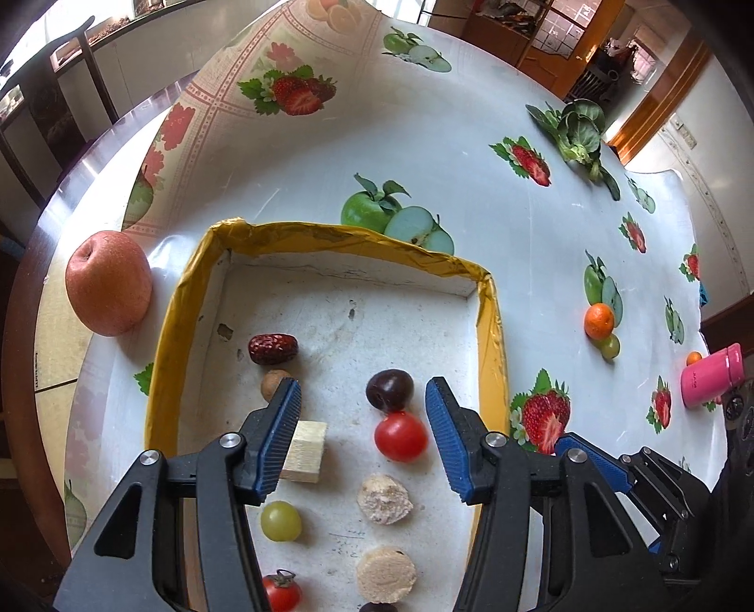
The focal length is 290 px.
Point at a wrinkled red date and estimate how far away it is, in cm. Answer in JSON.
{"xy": [268, 349], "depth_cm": 15.6}
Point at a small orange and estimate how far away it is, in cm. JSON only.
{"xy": [598, 319], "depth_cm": 20.6}
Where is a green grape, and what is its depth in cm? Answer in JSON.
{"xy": [281, 519], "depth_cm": 12.4}
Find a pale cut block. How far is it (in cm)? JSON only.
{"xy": [307, 447], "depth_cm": 13.3}
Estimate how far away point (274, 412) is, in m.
0.092
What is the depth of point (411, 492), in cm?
15.6
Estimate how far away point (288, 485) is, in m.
0.148
